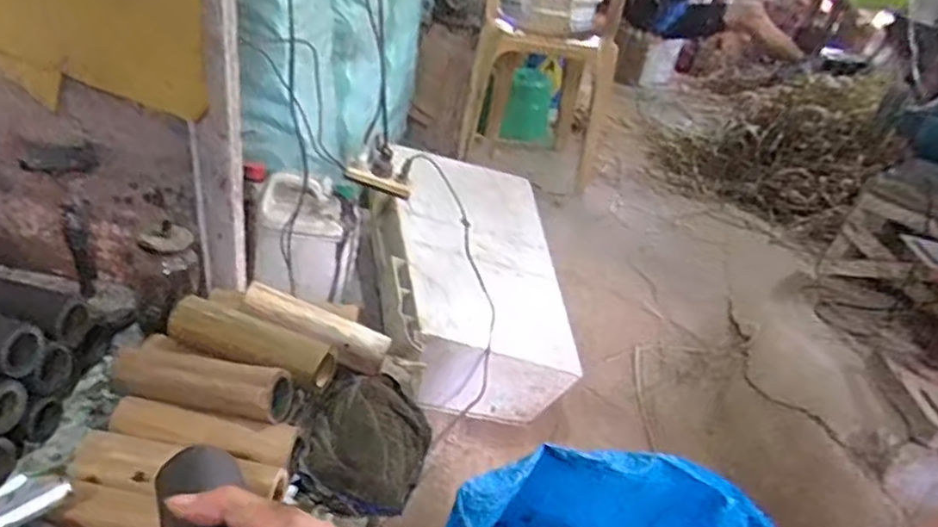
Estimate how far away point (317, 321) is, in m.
0.748
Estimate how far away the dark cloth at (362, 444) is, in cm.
70.3
